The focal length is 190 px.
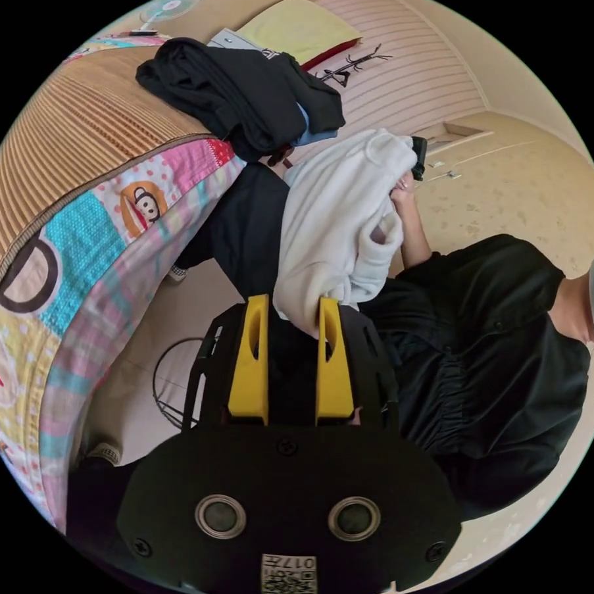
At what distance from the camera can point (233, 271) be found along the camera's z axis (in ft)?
1.596

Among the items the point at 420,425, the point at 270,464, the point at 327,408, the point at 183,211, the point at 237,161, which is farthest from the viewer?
the point at 237,161

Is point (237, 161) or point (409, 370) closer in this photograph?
point (409, 370)

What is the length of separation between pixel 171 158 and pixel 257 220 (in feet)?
0.792

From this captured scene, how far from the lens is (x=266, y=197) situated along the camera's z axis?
0.426 m

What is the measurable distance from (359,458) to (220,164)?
500 mm

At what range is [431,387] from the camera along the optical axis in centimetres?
21.4

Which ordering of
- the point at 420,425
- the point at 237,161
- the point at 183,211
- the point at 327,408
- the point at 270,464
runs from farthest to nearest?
the point at 237,161 → the point at 183,211 → the point at 420,425 → the point at 327,408 → the point at 270,464

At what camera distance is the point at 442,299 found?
12.35 inches

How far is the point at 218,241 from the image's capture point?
482mm

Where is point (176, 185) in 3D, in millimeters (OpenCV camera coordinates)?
(-204, -191, 245)

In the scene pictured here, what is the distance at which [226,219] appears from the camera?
0.455 meters

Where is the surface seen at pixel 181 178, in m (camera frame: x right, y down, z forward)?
(-0.202, -0.210, 0.252)

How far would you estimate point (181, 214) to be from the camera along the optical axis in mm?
280

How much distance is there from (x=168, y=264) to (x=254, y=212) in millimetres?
252

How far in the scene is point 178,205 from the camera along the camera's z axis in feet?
0.873

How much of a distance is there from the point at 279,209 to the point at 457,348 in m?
0.473

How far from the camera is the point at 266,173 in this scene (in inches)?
17.56

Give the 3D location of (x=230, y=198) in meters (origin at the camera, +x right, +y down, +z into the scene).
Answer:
(-0.176, -0.261, 0.438)

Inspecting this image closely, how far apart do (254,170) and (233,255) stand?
0.247 metres

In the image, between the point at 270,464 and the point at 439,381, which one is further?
the point at 439,381

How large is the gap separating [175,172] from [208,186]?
99mm

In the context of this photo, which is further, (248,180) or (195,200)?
(248,180)
